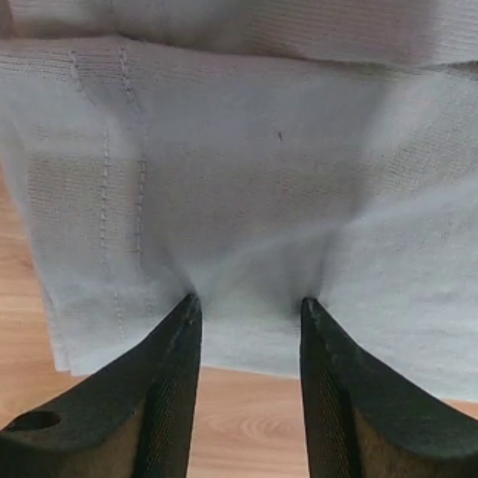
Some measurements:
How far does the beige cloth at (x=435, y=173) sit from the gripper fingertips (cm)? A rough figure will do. 6 cm.
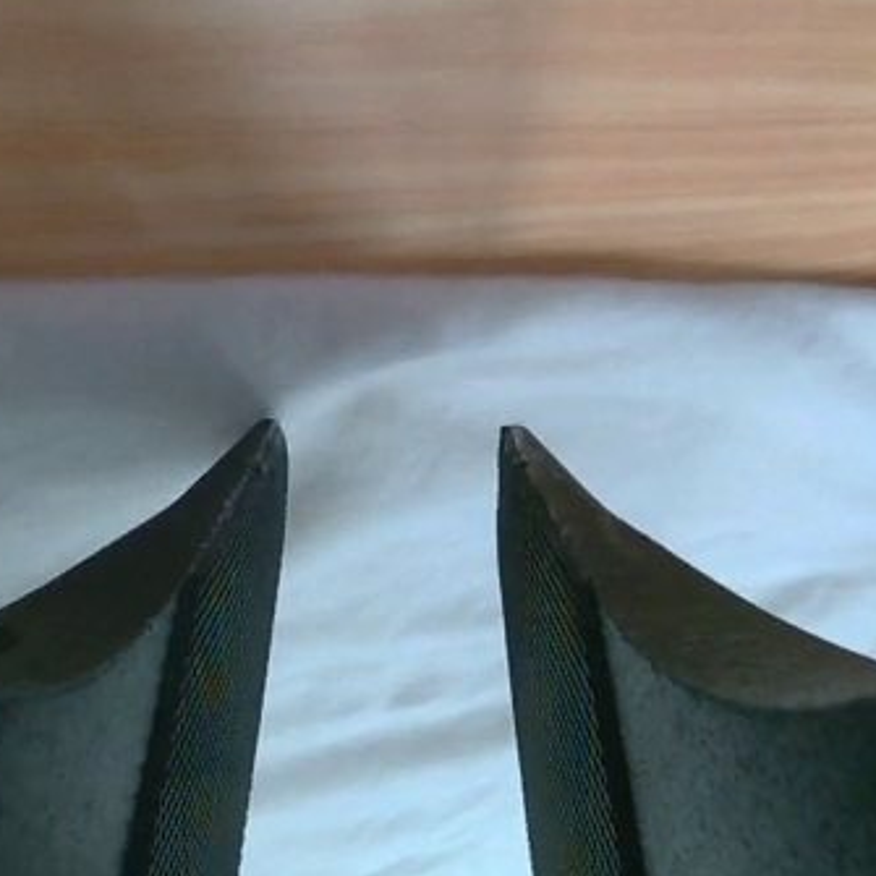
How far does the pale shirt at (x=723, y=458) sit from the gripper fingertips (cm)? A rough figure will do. 12 cm.
